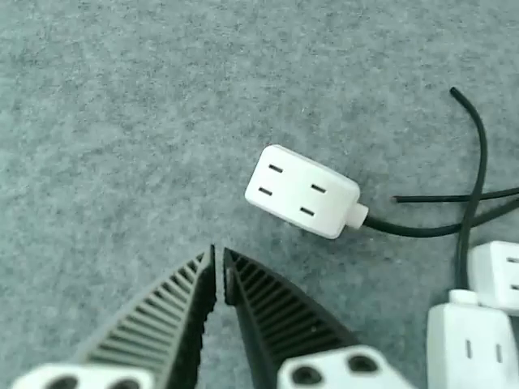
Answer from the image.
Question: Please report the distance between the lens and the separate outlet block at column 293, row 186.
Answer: 170 mm

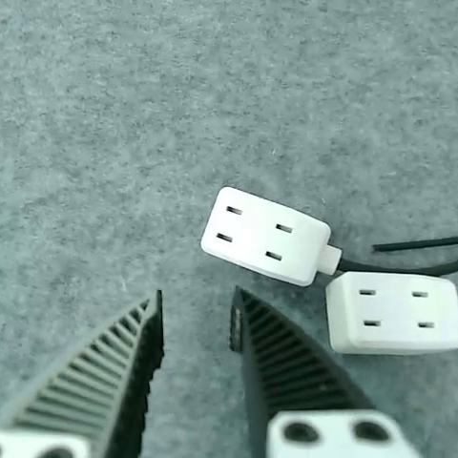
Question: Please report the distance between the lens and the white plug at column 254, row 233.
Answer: 177 mm

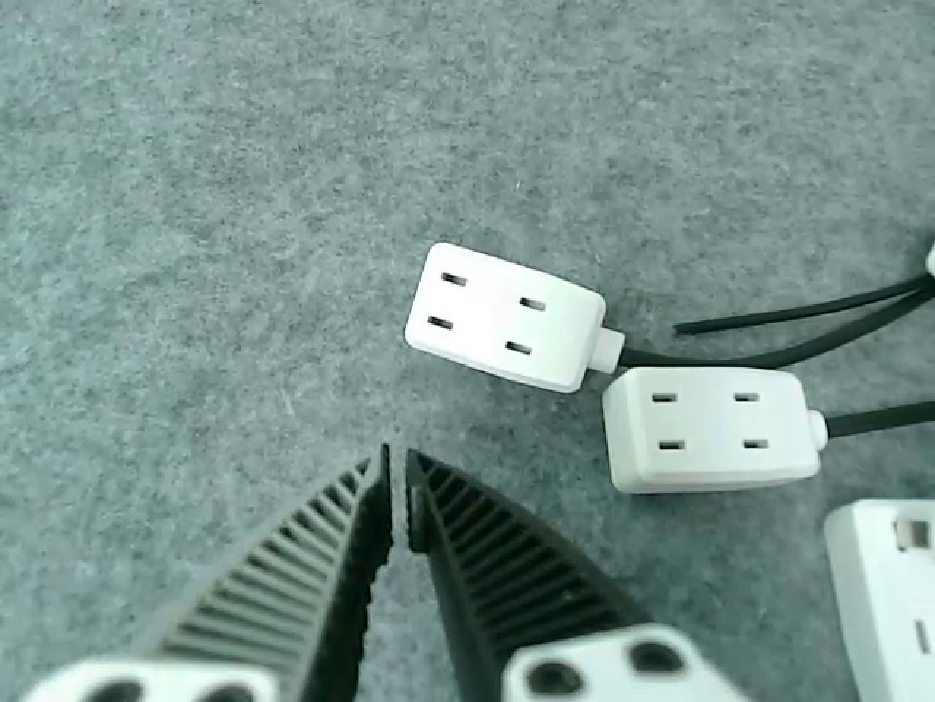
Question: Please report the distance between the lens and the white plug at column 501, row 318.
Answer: 171 mm

